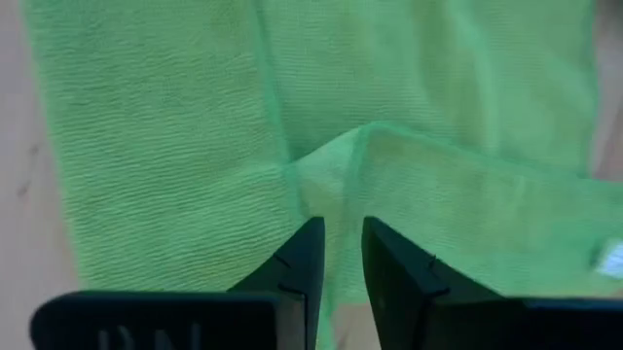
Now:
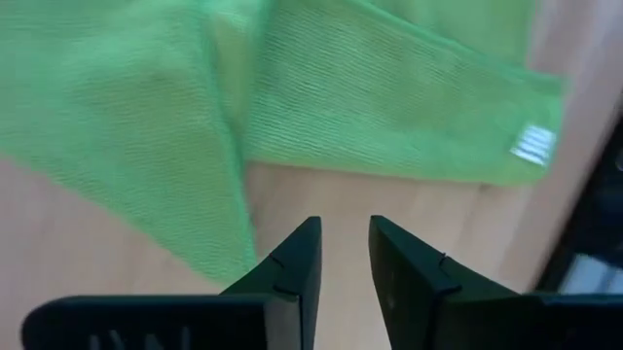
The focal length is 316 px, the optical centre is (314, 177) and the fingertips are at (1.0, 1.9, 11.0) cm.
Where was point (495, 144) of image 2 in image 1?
[574, 258]
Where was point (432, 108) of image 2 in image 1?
[505, 228]
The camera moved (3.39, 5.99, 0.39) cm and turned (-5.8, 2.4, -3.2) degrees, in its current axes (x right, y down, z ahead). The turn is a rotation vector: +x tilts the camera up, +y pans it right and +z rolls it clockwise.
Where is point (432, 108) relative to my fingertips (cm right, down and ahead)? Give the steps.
Same point in image 1: (505, 228)
Lens distortion: small
Corrected for the turn = (505, 228) rotated by (5.8, -2.4, 3.2) degrees = (483, 205)
Shift in y = 205 - 108 = 97 px
Pixels from centre = 205 - 177 = 28 px
Depth = (focal length * move down - pixels from centre * move ahead) / shift = (316 * 5.99 - 28 * 0.39) / 97 = (1892.84 - 10.92) / 97 = 1881.92 / 97 = 19.4 cm
Right of the camera = (x - centre x) * depth / focal length = (432 - 314) * 19.4 / 316 = 7.2 cm
Down from the camera = (y - centre y) * depth / focal length = (108 - 177) * 19.4 / 316 = -4.2 cm
Offset = (right, down, depth) - fingertips = (7.2, -4.2, 19.4) - (1.0, 1.9, 11.0) = (6.2, -6.1, 8.4) cm
Between the fingers? no
